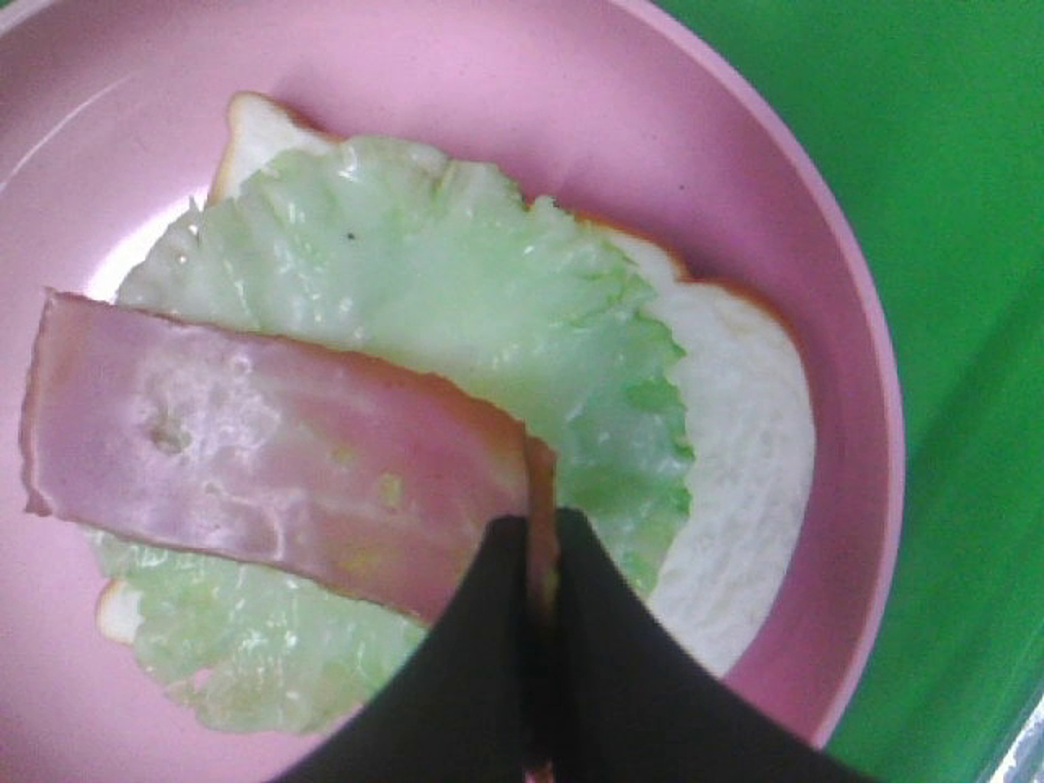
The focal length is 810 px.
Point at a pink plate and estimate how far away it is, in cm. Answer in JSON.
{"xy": [849, 410], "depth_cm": 17.0}
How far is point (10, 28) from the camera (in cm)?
13.3
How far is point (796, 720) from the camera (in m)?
0.172
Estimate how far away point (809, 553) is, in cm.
17.8
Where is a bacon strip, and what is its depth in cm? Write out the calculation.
Location: (279, 459)
Endpoints: (243, 559), (303, 344)
Span in the image = √((303 − 243)² + (559 − 344)²) = 223 px
Real span ≈ 3.8 cm
Depth = focal length × real span ÷ span in the image = 810 × 3.8 ÷ 223 = 13.8 cm
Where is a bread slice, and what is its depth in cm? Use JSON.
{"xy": [734, 424], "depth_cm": 16.5}
